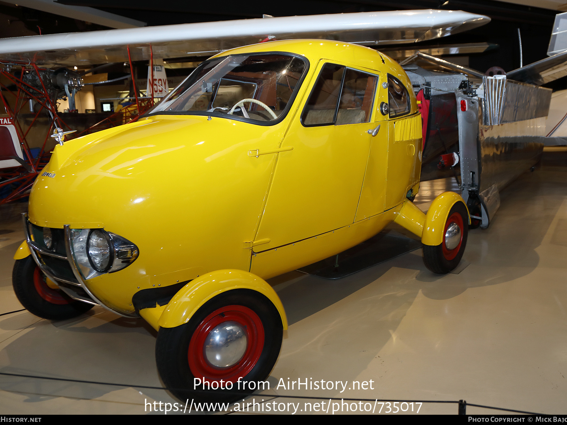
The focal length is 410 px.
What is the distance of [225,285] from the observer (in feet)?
7.03

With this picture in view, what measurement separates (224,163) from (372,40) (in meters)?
4.91

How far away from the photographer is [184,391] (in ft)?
6.77

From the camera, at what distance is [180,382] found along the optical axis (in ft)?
6.76

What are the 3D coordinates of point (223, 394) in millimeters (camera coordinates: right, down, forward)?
(-323, 974, 2184)

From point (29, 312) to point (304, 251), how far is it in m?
2.47

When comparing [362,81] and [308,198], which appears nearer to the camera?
[308,198]

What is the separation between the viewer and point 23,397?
2.38 metres

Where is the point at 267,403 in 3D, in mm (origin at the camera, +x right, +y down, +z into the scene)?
(-88, 1069, 2287)

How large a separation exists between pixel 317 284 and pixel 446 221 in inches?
53.7

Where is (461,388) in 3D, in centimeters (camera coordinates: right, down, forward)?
(102, 100, 233)

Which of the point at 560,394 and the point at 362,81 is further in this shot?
the point at 362,81

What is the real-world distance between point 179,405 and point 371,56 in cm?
297

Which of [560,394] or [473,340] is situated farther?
[473,340]

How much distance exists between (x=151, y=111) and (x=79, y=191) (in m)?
1.21

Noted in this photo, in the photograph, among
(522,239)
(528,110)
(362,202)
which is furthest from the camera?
(528,110)

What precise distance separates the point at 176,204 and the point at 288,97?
1310mm

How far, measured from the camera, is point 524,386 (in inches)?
91.5

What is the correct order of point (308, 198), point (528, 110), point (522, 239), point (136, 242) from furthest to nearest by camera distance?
point (528, 110) > point (522, 239) > point (308, 198) > point (136, 242)

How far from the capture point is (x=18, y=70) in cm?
777

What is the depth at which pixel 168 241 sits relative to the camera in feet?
7.20

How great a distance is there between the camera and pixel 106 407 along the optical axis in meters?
2.27

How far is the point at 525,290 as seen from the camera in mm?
3638
